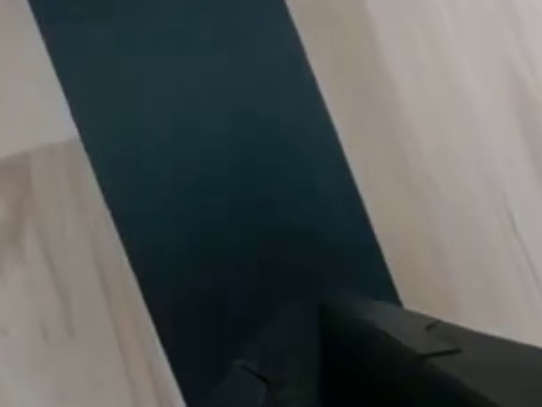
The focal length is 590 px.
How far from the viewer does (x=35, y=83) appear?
0.550 ft

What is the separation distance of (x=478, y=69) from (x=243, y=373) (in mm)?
137

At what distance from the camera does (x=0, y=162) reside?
6.57 inches

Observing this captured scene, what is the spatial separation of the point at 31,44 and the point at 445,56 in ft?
0.398

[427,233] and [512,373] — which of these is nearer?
[512,373]

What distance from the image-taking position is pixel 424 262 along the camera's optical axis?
173 mm

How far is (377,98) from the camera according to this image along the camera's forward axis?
173mm

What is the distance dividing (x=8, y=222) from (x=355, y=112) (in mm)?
106

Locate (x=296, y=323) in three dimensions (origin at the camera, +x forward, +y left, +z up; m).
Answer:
(0.089, -0.004, -0.018)

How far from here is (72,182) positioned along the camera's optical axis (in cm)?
16.8

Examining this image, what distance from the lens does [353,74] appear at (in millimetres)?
173

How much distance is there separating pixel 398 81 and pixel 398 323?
106mm

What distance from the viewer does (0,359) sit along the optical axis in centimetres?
16.6

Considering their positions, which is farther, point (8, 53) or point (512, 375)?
point (8, 53)

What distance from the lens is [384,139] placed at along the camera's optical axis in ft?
0.569

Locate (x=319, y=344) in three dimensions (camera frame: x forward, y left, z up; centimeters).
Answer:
(8.2, -0.7, -2.0)

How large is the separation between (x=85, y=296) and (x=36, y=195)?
32 millimetres

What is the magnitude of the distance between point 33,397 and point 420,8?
0.161 meters

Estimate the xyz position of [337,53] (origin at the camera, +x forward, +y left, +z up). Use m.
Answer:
(0.173, -0.019, 0.044)

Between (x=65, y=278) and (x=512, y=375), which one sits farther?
(x=65, y=278)

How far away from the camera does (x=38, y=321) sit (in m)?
0.166
